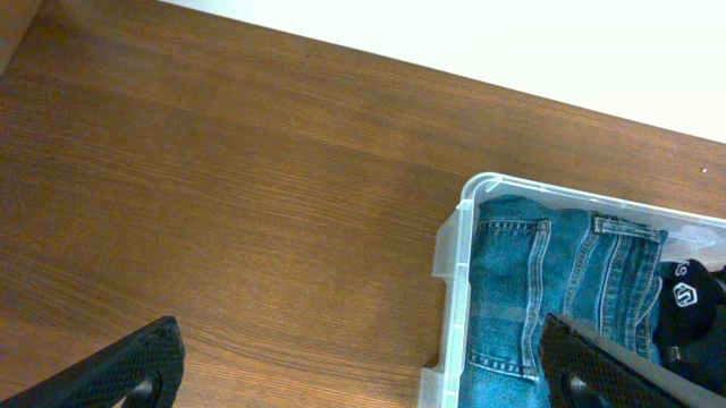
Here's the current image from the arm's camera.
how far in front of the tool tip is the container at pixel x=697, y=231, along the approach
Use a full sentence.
The along-axis distance from the fingertips to the container works out to 24.2 centimetres.
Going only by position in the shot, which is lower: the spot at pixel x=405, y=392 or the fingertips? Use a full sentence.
In the shot, the spot at pixel x=405, y=392 appears lower than the fingertips.
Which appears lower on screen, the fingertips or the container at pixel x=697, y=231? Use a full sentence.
In the camera image, the fingertips appear lower than the container at pixel x=697, y=231.
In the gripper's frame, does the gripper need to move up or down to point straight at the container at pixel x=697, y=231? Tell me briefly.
It's down.
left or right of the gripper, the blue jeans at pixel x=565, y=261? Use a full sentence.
The blue jeans at pixel x=565, y=261 lie to the gripper's right.
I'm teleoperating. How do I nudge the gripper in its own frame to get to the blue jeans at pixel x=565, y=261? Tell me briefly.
Shift 18.8 centimetres right, 12.5 centimetres down and 21.3 centimetres forward.
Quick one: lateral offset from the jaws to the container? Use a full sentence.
Relative to the jaws, the side-to-side position of the container is 32.9 centimetres right.
